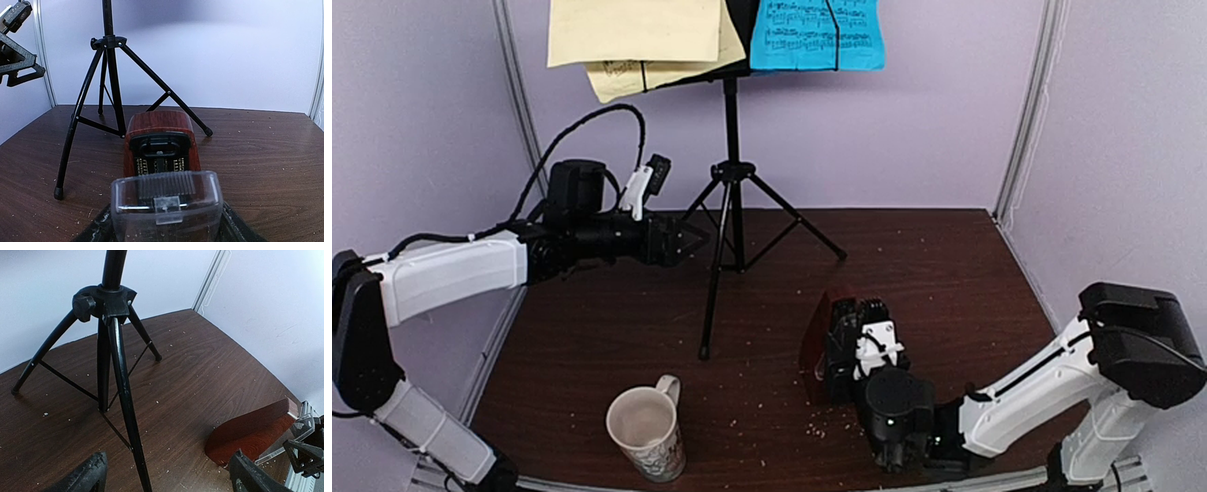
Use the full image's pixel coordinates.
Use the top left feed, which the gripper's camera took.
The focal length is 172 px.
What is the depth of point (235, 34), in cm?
48.5
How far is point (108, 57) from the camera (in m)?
0.332
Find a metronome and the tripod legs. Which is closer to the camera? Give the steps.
Metronome: pixel (161, 133), depth ~ 8.9 cm
Tripod legs: pixel (72, 127), depth ~ 27.6 cm
Comparison: 8.9 < 27.6
Answer: metronome
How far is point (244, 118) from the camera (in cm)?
51.7
